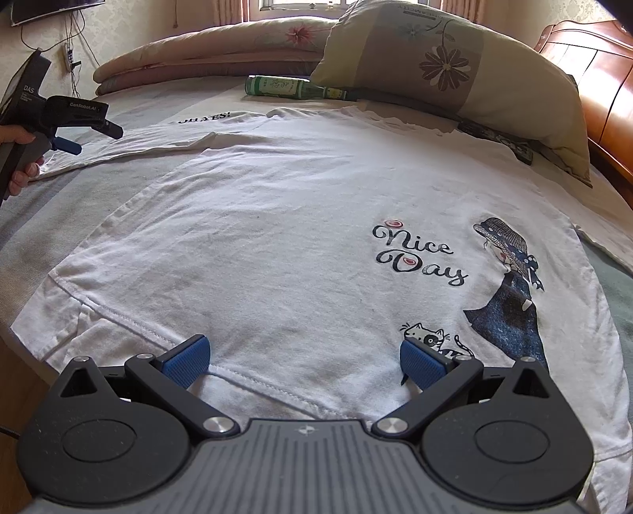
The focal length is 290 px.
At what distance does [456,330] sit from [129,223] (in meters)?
0.260

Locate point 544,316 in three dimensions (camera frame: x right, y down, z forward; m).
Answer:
(0.172, 0.033, 0.160)

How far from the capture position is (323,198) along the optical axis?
0.802 ft

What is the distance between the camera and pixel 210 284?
175 millimetres

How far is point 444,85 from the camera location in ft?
1.475

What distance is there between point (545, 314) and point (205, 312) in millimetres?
233

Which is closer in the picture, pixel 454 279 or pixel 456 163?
pixel 454 279

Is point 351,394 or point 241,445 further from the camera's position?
point 351,394

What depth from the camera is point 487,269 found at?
189mm

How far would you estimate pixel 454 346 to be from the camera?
0.475 ft

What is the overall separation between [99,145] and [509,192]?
60.7cm

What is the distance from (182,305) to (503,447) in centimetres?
16.7

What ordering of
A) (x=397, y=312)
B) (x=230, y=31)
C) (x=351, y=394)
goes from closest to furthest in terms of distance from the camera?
(x=351, y=394) → (x=397, y=312) → (x=230, y=31)

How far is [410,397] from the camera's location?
0.126 metres

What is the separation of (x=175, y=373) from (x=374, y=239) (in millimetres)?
159

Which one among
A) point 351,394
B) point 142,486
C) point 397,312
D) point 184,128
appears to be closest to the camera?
point 142,486

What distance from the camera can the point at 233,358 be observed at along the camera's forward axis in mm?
141

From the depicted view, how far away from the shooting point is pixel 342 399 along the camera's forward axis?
0.412ft

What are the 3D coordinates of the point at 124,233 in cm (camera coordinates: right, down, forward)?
(-15.1, -3.1, 21.1)

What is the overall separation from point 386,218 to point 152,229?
188 millimetres

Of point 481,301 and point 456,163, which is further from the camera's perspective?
point 456,163

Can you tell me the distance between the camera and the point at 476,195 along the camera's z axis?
26.3 cm

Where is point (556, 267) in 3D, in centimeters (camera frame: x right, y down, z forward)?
(22.7, -0.4, 19.6)
